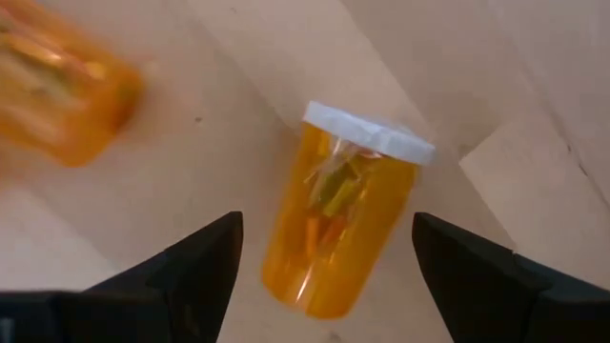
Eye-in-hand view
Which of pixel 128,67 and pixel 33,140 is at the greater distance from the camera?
Pixel 128,67
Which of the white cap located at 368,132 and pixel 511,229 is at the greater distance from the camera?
Pixel 511,229
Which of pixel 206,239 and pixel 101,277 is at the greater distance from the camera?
Pixel 101,277
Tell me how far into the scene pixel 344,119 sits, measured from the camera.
93 millimetres
